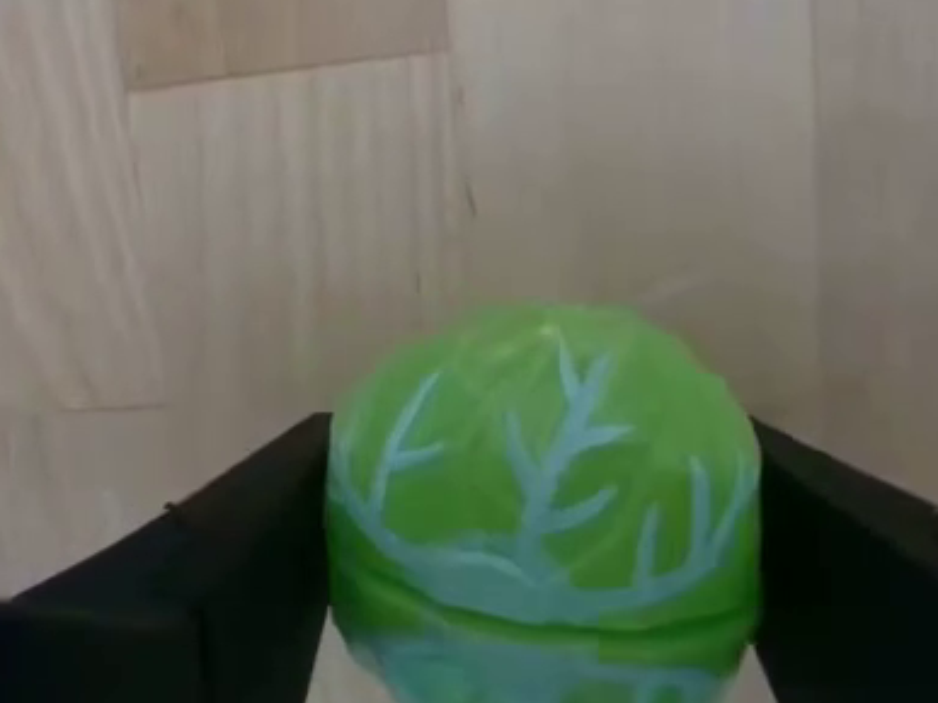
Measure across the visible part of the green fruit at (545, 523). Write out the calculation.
Physical size ≈ 4.5 cm
Endpoints: (328, 523), (759, 523)
Size in the image = 759 - 328 = 431 px
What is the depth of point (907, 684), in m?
0.06
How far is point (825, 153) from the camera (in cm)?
10.4
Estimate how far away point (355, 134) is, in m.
0.11
